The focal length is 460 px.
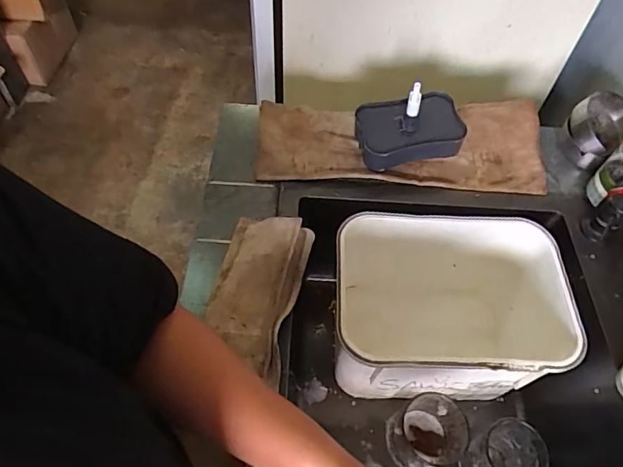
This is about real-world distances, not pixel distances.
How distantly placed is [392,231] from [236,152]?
237mm

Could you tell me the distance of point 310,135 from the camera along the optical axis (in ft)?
2.135

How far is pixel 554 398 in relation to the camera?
691 millimetres

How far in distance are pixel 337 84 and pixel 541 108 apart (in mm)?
390

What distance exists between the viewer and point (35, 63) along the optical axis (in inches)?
81.76

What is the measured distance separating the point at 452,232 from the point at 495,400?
0.904ft

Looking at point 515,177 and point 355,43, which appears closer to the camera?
point 515,177

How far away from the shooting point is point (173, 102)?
2.132 meters

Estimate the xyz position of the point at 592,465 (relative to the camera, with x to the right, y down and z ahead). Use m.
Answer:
(0.394, 0.324, 0.656)

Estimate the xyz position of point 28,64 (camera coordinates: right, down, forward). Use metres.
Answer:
(-1.264, -0.760, 2.069)

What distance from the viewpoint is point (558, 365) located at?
50.7 cm

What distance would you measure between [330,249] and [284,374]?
29.5cm

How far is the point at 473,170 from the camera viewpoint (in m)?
0.643

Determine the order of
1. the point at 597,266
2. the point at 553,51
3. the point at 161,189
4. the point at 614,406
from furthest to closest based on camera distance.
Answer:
the point at 161,189 > the point at 553,51 > the point at 614,406 > the point at 597,266

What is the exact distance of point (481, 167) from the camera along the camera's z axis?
0.644 meters

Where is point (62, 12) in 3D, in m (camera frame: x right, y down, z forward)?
(-1.081, -0.964, 1.997)

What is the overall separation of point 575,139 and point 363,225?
1.119 ft

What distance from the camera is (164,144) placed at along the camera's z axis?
6.465ft

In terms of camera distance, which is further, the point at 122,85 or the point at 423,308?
the point at 122,85

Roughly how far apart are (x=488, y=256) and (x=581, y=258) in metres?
0.126

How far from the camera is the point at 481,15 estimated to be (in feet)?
2.362

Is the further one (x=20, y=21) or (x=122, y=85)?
(x=122, y=85)

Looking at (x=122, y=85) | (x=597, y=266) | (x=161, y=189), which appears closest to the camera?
(x=597, y=266)
